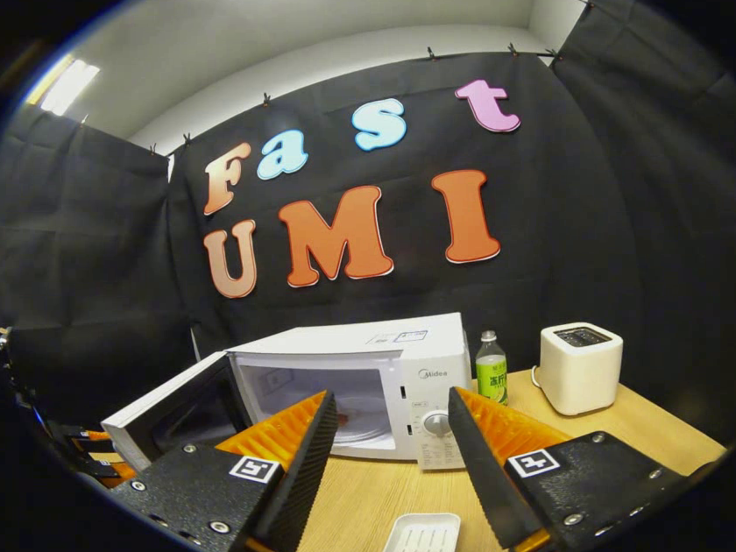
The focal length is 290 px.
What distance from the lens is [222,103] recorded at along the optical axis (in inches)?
47.49

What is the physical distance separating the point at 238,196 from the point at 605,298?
4.382ft

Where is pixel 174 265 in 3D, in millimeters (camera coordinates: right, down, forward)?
(-931, -46, 1114)

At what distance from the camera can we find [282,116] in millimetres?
938

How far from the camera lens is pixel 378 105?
81.3 cm

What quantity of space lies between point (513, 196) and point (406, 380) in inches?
25.74

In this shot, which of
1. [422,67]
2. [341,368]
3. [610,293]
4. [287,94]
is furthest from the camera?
[287,94]

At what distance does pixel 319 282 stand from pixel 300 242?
0.534 ft

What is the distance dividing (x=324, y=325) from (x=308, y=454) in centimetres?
80.0

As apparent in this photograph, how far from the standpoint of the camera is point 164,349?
0.999 meters

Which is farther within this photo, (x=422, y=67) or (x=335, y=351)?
(x=422, y=67)

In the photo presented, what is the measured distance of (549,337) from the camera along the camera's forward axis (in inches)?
18.25

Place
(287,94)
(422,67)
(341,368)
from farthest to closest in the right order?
(287,94)
(422,67)
(341,368)

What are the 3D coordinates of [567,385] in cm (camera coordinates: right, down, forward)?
(33.9, 22.1, 35.8)

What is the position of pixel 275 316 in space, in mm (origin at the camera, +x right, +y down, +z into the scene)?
(-324, 162, 935)

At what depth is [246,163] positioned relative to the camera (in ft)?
3.210

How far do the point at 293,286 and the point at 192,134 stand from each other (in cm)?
133.6

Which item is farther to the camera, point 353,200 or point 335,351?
point 353,200

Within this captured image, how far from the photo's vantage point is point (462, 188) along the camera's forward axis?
2.400ft

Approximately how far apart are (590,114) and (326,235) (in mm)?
1054

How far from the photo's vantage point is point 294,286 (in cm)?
90.3

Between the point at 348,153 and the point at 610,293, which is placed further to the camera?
the point at 348,153

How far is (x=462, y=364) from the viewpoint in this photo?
30.3 centimetres
